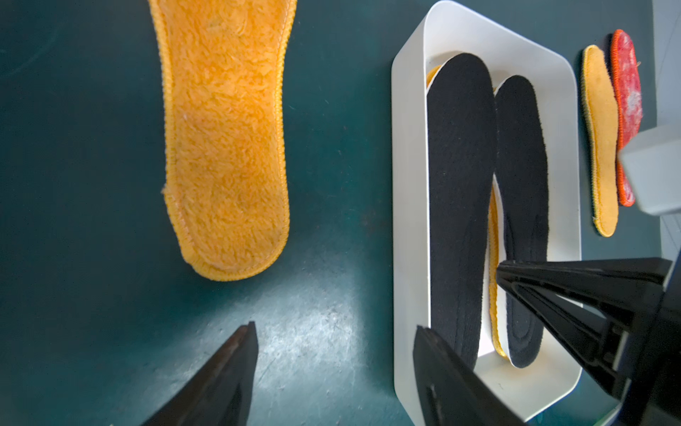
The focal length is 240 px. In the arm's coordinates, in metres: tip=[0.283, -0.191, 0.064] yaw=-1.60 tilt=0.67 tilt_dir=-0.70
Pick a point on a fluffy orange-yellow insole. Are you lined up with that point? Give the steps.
Fluffy orange-yellow insole: pixel (224, 139)
Where the gripper would land if it went straight down: (298, 300)
Error right in the picture ~ -0.041 m
Error up in the picture ~ 0.084 m
Picture right, in the arm's axes = (cos(yaw), sin(yaw)) = (cos(-1.60), sin(-1.60)) = (-0.029, -1.000)
Picture up, in the arm's axes = (-sin(yaw), cos(yaw)) = (1.000, -0.029)
Move = error right * picture right + error up * picture up = -0.041 * (-0.029, -1.000) + 0.084 * (1.000, -0.029) = (0.085, 0.039) m
New position = tip + move = (0.283, -0.191) + (0.085, 0.039) = (0.368, -0.152) m
Distance to move = sqrt(0.085**2 + 0.039**2) = 0.094 m
Lined up (within 0.02 m)? 0.094 >= 0.02, so no
